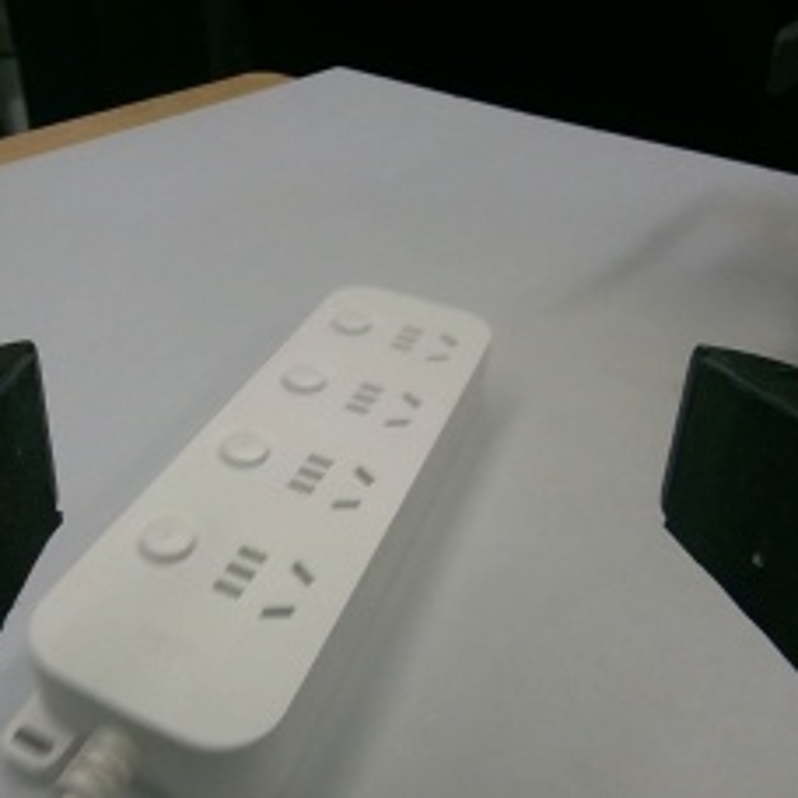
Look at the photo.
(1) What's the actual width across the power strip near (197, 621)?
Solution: 7.4 cm
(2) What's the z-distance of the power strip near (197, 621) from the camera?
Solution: 18.7 cm
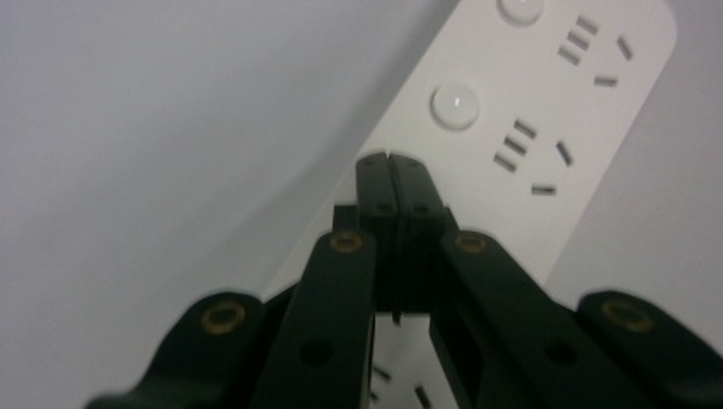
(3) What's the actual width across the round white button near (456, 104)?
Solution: 1.5 cm
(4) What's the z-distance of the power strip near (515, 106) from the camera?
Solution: 11.7 cm
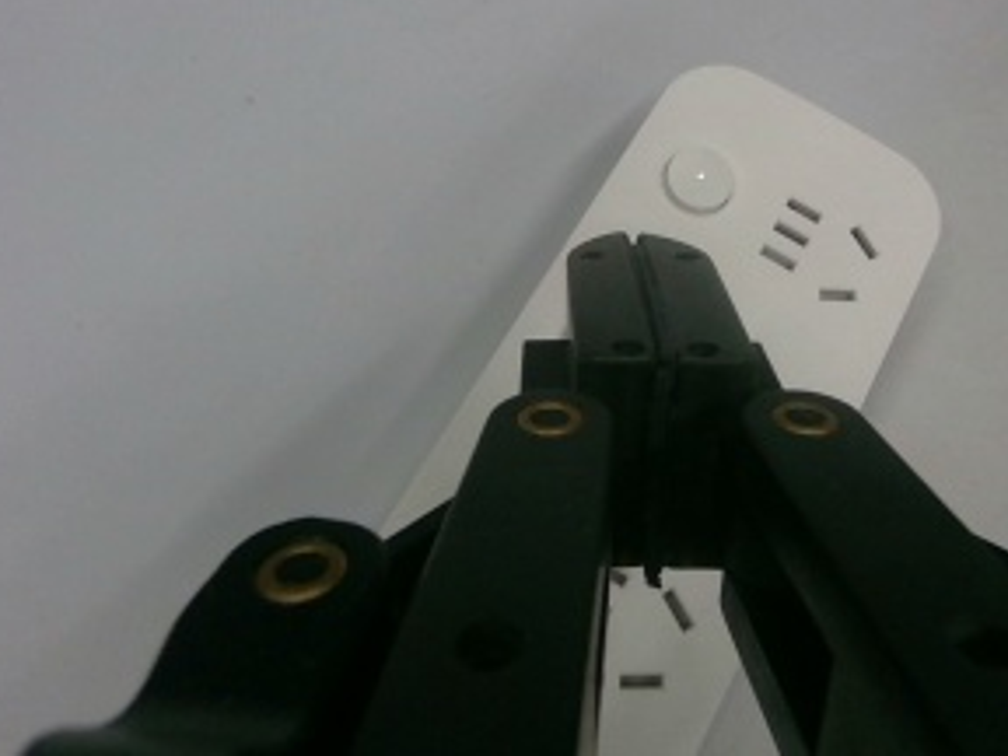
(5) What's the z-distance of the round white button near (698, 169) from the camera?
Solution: 16.2 cm
